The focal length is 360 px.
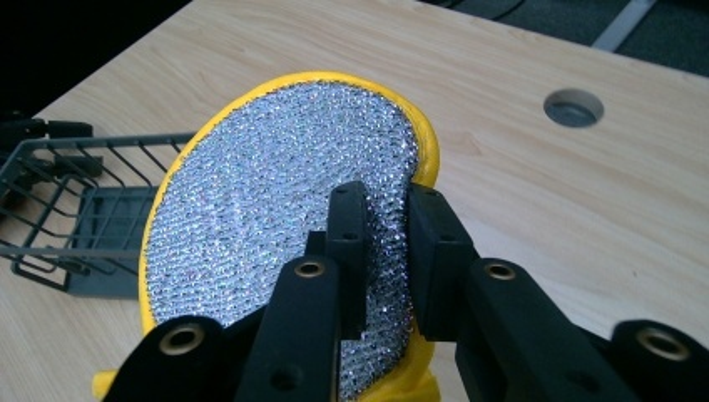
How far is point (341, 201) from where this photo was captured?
9.2 centimetres

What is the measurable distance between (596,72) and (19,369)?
1.866ft

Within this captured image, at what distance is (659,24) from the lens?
1218 millimetres

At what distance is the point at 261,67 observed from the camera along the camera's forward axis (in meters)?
0.44

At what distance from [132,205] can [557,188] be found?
0.36m

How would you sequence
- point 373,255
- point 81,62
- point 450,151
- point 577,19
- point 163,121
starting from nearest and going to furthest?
point 373,255
point 450,151
point 163,121
point 81,62
point 577,19

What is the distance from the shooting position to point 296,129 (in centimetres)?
12.5

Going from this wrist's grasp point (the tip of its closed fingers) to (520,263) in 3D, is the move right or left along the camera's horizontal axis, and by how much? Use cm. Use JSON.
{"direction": "right", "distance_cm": 11.4}

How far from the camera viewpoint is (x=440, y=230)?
0.08 meters

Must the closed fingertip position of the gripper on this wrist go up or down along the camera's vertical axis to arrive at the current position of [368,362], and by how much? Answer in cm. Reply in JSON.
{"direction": "down", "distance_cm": 3.2}

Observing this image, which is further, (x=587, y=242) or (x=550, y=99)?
(x=550, y=99)

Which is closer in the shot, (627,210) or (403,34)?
(627,210)

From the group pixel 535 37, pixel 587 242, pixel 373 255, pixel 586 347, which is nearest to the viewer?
pixel 586 347

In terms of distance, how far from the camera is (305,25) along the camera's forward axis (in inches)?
18.53

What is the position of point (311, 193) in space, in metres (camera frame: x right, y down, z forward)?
(-0.013, -0.002, 0.111)

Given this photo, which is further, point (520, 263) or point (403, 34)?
point (403, 34)

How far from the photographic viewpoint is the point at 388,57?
0.41 meters

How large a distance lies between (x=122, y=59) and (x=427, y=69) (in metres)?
0.42

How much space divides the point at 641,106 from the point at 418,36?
232 mm

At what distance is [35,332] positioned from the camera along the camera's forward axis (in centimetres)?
30.8

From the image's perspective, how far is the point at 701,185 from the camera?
0.27m

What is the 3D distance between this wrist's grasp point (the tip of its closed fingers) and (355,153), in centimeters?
2.3

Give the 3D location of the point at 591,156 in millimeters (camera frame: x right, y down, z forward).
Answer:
(197, -37, 300)

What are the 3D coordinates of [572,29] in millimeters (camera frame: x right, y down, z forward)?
(770, -602, 1269)

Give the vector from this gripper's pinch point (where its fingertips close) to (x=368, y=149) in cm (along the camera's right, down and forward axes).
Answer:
(-0.4, -2.2, 0.0)

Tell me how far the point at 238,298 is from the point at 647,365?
8.7cm

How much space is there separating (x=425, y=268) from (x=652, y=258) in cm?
26.0
